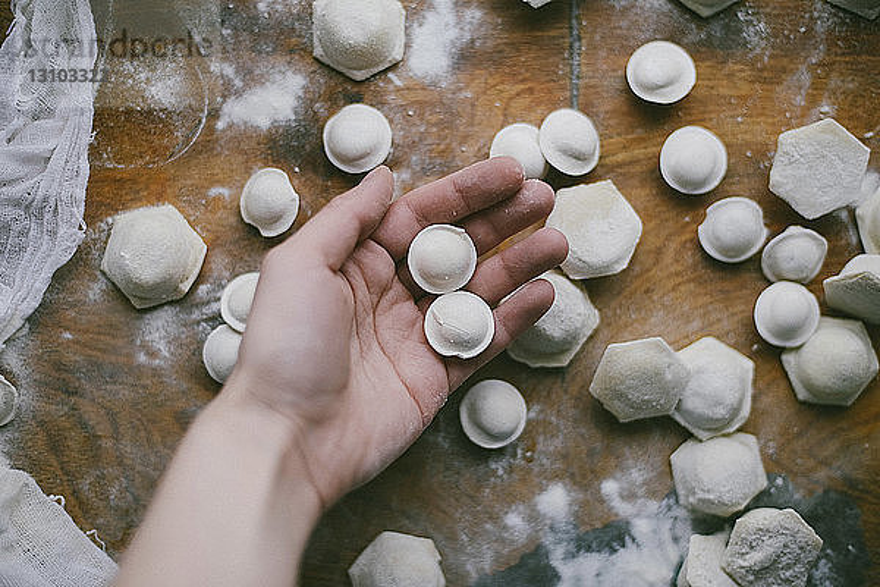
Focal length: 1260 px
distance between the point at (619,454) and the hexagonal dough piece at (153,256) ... 22.0 cm
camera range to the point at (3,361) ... 55.4 cm
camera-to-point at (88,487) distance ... 55.2 cm
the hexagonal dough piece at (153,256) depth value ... 53.9 cm
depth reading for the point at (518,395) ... 55.2 cm
